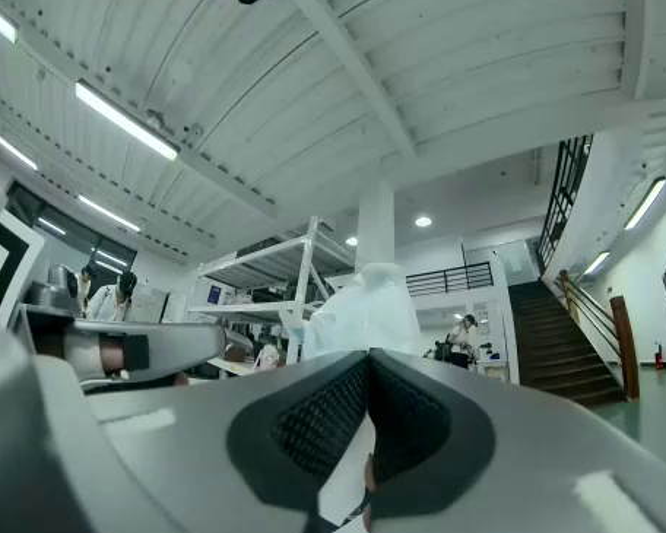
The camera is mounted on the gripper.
In this photo, of the surface at 170,247 and the surface at 399,158, the more distant one is the surface at 170,247.
Along the camera's viewing axis, the surface at 482,246 is 5.86 metres out.
The distance from the camera to the surface at 519,129 is 1.12 metres.
The surface at 507,162 and the surface at 488,167 are 0.53 metres apart.
